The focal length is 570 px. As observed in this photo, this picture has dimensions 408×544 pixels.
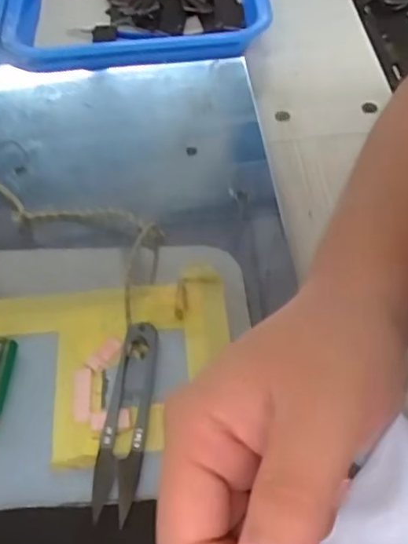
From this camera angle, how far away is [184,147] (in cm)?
41.0

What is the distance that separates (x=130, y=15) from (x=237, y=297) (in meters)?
0.32

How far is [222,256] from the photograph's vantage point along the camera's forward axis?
1.145 feet

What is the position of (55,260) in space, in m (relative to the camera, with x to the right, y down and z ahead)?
(-0.091, -0.007, 0.351)

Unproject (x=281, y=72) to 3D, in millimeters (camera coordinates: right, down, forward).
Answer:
(65, -165, 484)

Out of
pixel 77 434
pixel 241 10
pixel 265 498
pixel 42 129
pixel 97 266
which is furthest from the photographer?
pixel 241 10

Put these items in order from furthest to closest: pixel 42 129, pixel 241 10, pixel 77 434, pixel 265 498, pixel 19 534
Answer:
pixel 241 10
pixel 42 129
pixel 77 434
pixel 19 534
pixel 265 498

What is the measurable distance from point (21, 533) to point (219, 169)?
0.25 metres

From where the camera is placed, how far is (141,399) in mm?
295

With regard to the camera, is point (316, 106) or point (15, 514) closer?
point (15, 514)

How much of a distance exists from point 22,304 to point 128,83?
196 millimetres

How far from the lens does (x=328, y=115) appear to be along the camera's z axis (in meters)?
0.45

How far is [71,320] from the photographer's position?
328 millimetres

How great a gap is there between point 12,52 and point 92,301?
0.26m

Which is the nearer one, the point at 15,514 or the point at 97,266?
the point at 15,514

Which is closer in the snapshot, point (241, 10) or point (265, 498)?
point (265, 498)

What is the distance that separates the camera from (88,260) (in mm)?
353

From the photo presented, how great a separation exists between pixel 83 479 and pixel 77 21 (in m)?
0.42

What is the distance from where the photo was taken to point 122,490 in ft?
0.88

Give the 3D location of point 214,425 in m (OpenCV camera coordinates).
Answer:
(0.003, 0.051, 0.187)

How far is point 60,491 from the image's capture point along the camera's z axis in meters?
0.27

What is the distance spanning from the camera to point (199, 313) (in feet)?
1.07

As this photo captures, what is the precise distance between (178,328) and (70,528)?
11.8cm
